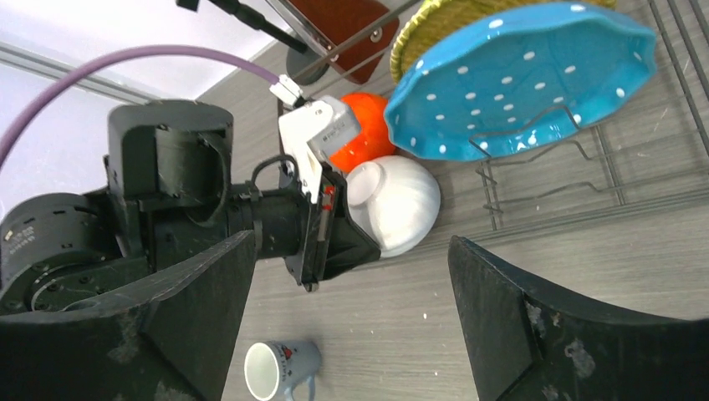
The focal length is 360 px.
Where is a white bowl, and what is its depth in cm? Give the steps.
Pixel: (392, 187)
Edge pixels: (365, 162), (423, 237)
Span in the image = √((423 - 365)² + (237 - 162)²) = 95 px
Physical span ≈ 10.2 cm
Depth = focal length · physical span / span in the image = 360 · 10.2 / 95 = 38.7 cm
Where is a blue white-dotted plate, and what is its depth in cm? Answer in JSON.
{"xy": [553, 58], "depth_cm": 25.4}
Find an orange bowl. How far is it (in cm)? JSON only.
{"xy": [370, 146], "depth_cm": 44.1}
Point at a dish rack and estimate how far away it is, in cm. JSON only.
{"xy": [629, 169], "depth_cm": 31.8}
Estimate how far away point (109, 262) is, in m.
0.209
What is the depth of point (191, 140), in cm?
21.1
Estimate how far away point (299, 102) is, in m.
0.282
